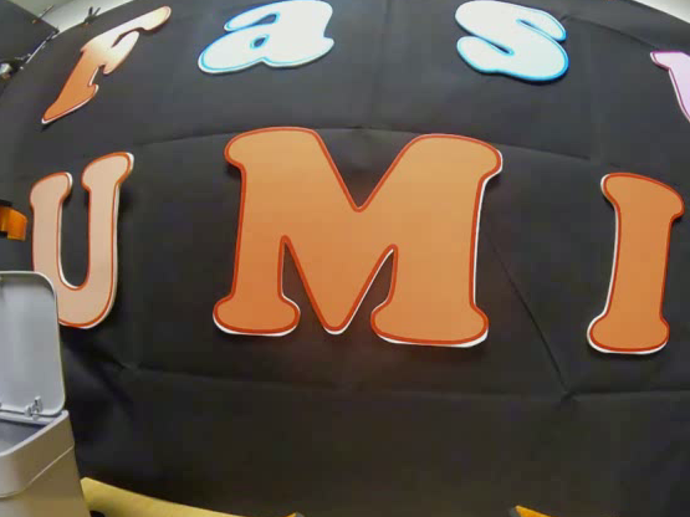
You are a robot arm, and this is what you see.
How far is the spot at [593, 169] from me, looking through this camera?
Approx. 54.4 centimetres

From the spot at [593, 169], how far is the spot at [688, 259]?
Approx. 25.3 centimetres

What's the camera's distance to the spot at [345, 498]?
Approx. 54.3 centimetres

